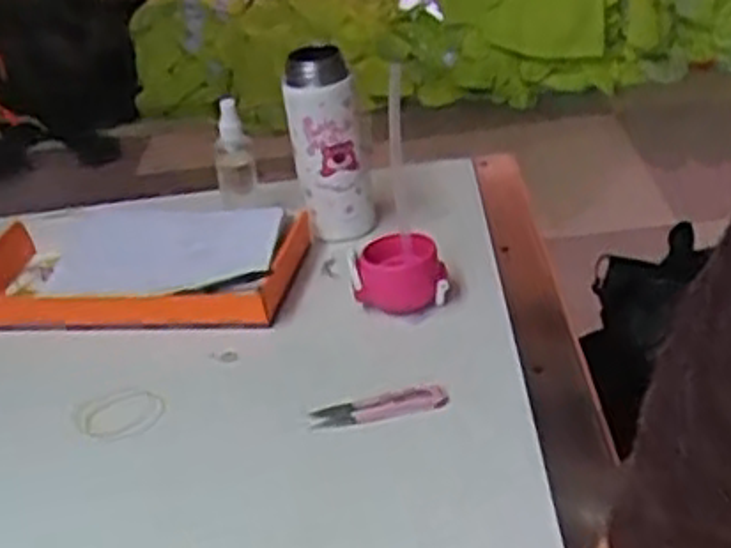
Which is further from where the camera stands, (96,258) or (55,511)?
(96,258)

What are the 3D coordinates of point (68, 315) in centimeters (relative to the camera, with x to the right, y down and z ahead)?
(-26.2, 3.7, 93.0)

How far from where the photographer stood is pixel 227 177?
3.601 ft

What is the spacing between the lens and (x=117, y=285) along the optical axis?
3.452ft

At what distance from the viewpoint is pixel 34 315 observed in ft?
3.095

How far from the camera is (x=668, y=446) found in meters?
0.300

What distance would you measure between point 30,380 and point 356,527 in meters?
0.343

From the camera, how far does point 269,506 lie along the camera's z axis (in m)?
0.714

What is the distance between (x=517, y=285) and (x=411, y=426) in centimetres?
27.9

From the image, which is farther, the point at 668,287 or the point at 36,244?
the point at 668,287

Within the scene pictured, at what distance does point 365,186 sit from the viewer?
103.8 cm

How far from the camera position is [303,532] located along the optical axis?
0.695 metres

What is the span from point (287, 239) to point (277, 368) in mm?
161

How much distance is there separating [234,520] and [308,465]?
6.9cm

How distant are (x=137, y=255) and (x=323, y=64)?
26.5 cm

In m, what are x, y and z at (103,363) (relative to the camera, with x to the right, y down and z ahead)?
(-0.226, 0.077, 0.909)

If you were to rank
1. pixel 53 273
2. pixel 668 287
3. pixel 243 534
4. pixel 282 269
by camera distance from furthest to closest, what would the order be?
pixel 668 287 → pixel 53 273 → pixel 282 269 → pixel 243 534

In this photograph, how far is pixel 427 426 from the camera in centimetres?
76.5

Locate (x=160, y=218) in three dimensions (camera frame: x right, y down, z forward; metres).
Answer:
(-0.207, -0.056, 1.060)

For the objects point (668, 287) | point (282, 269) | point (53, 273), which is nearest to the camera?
point (282, 269)

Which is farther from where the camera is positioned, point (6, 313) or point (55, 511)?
point (6, 313)

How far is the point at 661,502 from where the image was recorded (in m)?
0.301

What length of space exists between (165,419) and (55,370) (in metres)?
0.153
